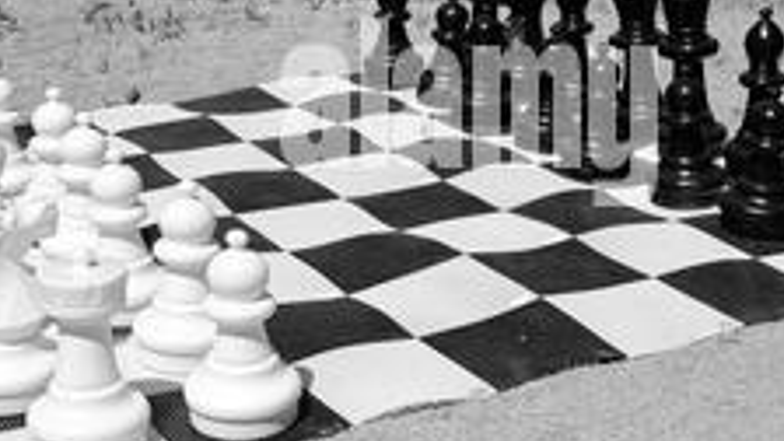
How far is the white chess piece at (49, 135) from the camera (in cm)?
357.2
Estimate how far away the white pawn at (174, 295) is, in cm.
296.3
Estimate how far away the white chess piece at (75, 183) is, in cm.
344.9
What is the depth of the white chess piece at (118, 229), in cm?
324.7
